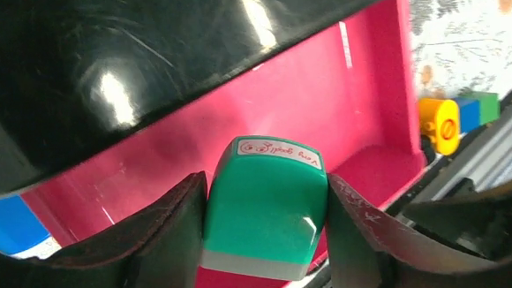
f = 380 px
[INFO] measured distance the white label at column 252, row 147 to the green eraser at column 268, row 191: 15 mm
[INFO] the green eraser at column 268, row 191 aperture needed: 39 mm
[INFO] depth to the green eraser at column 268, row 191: 122 mm
